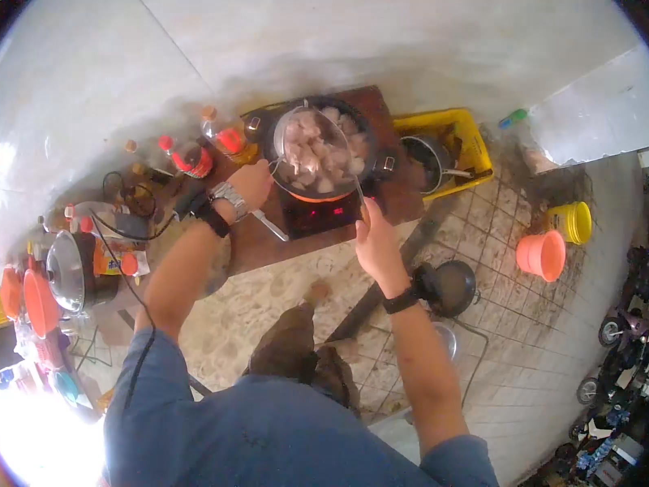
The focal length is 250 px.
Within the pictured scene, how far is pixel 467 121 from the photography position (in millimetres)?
1188

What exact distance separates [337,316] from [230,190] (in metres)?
1.158

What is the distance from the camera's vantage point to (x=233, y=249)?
735 millimetres

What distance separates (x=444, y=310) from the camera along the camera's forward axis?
1.367 metres

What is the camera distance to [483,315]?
1422 millimetres

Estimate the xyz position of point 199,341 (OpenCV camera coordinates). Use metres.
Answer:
(-0.799, 0.625, 1.356)

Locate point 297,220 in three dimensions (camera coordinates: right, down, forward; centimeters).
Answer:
(-8.0, -6.9, 74.2)

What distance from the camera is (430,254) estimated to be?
1407 millimetres

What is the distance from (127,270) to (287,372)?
0.651 metres

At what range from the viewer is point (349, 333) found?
1.396 m

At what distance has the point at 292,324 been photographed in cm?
86.5

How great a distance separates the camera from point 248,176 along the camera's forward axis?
41.8 centimetres

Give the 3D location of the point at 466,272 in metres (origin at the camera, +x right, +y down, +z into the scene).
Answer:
(0.911, 0.186, 1.409)

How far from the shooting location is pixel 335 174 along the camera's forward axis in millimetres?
595

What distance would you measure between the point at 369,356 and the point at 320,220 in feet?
3.518

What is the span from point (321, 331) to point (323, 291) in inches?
10.11
